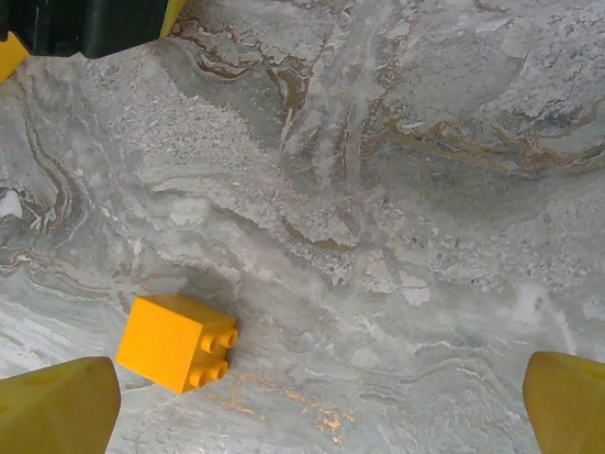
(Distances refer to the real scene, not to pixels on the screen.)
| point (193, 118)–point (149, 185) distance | 4.5 cm |
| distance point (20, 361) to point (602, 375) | 29.2 cm |
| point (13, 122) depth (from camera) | 28.7 cm |
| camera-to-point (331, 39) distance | 21.8 cm |
